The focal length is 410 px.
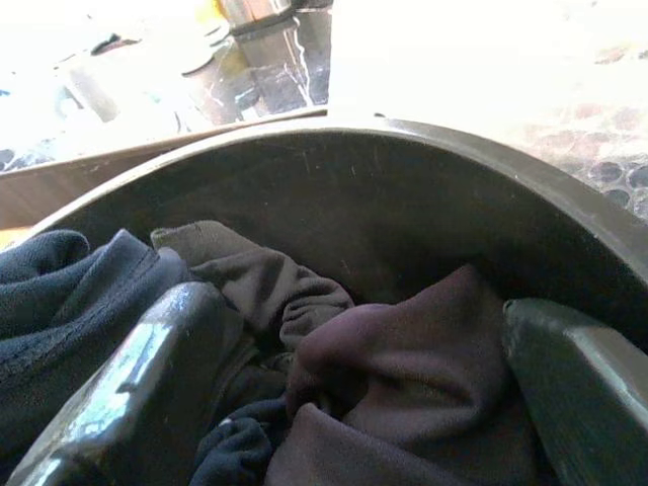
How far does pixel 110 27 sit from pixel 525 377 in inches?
42.30

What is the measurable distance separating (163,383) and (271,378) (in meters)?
0.151

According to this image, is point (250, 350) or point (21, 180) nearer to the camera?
point (250, 350)

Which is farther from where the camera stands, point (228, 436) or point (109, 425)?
point (228, 436)

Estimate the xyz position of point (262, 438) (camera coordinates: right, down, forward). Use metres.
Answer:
(-0.026, 0.080, 0.169)

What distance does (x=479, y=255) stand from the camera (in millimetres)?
141

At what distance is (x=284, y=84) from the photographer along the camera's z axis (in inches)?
17.55

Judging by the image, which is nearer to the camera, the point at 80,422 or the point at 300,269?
the point at 80,422

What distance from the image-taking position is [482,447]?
0.090 m

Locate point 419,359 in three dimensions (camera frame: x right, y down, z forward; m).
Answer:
(0.025, 0.031, 0.110)

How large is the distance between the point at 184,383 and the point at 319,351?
0.062m

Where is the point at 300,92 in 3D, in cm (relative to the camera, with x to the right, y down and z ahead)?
(-2.7, -15.3, 41.9)

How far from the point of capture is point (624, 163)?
131mm

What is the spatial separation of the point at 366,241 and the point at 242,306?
0.080m

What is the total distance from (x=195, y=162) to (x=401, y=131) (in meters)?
0.099

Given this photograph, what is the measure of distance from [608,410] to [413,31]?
0.143 metres

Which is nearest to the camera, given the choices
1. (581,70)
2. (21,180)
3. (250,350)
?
(581,70)

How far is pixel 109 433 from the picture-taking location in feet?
0.186

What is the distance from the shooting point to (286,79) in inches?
17.85

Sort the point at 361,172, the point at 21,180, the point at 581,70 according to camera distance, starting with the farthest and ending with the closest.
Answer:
1. the point at 21,180
2. the point at 361,172
3. the point at 581,70

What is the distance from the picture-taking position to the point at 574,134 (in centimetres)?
12.8

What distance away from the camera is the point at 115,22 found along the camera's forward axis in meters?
0.878

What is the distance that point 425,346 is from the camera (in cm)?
11.4
